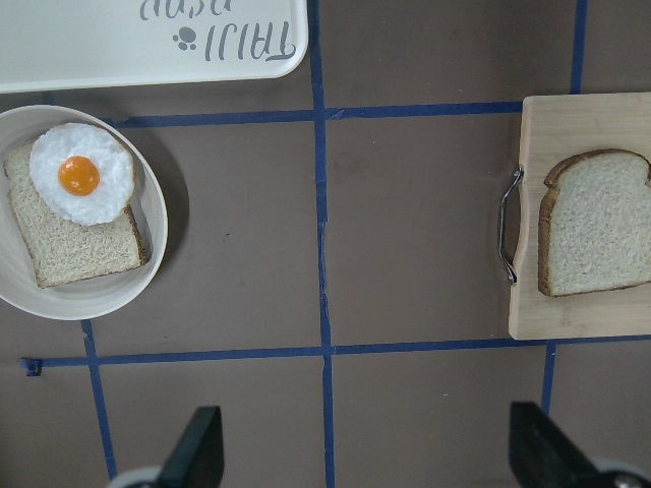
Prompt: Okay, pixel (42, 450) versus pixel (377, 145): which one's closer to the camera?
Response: pixel (377, 145)

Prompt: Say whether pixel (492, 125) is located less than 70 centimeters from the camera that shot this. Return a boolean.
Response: true

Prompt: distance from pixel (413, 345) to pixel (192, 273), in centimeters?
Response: 23.7

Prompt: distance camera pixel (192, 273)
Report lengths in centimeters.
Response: 46.9

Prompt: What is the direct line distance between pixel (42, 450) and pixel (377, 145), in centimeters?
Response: 48.5

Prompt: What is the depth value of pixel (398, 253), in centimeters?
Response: 46.8

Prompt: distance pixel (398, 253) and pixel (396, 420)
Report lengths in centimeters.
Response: 18.8

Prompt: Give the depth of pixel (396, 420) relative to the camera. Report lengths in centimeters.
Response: 51.4

